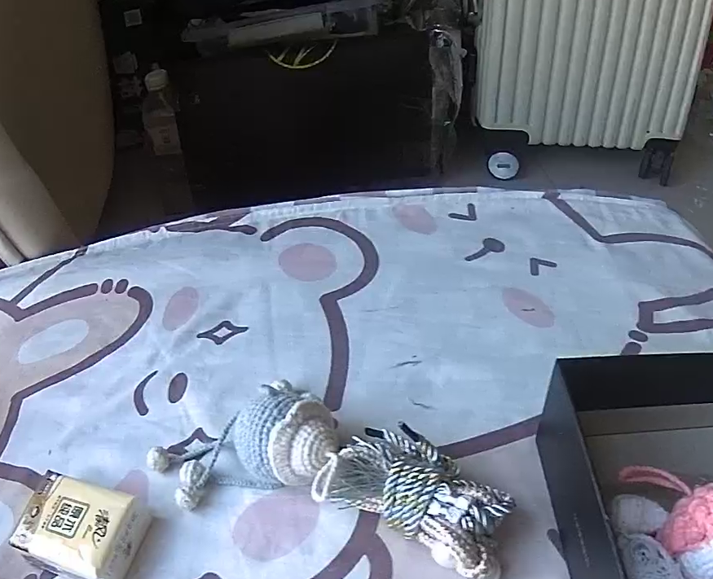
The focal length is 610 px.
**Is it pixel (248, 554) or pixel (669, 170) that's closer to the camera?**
pixel (248, 554)

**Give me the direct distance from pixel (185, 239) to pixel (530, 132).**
585 mm

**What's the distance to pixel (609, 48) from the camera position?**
798 mm

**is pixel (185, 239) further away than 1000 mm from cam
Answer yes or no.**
no

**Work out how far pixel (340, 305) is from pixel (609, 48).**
635 mm

